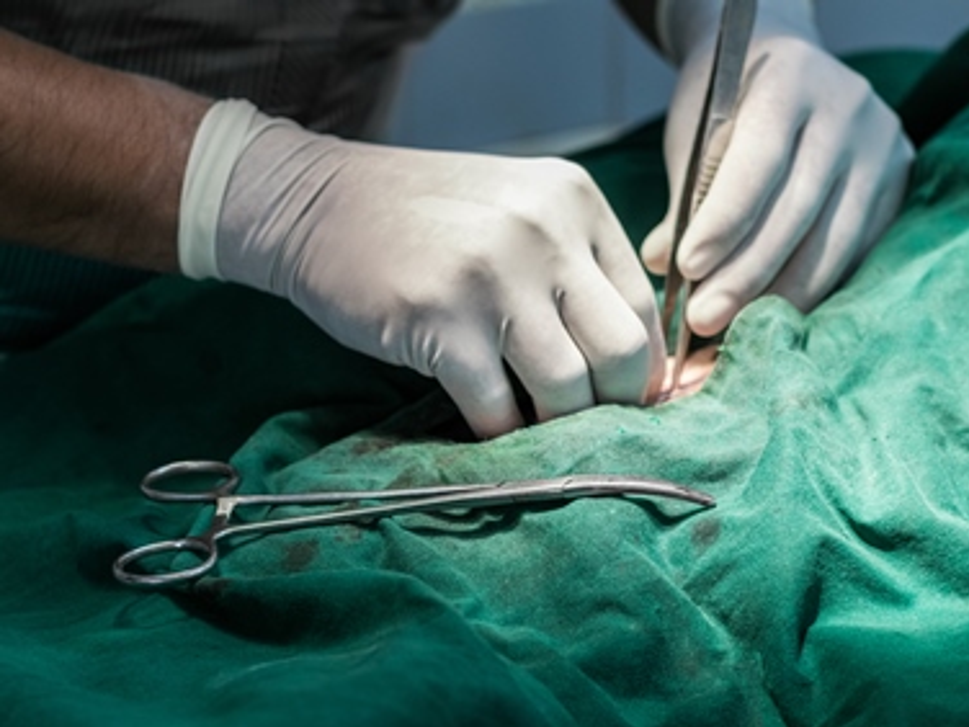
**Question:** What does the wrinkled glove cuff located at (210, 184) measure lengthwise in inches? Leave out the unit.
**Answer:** 2.4

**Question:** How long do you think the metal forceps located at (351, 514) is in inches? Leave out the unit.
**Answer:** 7.2

